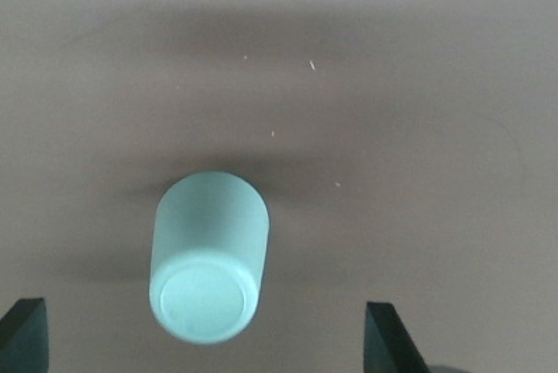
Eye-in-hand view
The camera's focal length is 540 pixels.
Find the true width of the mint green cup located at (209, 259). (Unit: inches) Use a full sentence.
From the image, the width of the mint green cup located at (209, 259) is estimated at 2.5 in.
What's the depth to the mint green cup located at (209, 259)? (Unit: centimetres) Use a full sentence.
The depth of the mint green cup located at (209, 259) is 26.7 cm.
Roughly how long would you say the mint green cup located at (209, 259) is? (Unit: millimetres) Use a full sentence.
Along its longest axis, the mint green cup located at (209, 259) measures 102 mm.
